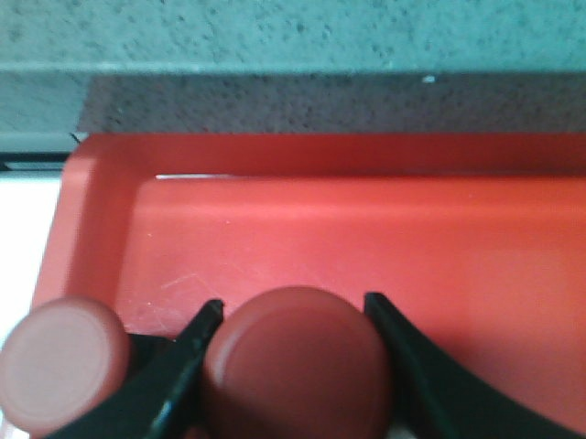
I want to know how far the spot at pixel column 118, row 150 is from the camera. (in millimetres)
Around 218mm
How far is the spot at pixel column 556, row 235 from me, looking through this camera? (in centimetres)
Around 22.1cm
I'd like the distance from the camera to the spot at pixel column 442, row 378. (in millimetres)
Around 75mm
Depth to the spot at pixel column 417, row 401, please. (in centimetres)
Around 7.0cm
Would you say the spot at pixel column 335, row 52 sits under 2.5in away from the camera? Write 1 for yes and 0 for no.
0
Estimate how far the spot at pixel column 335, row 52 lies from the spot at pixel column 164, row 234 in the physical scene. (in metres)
Around 0.128m
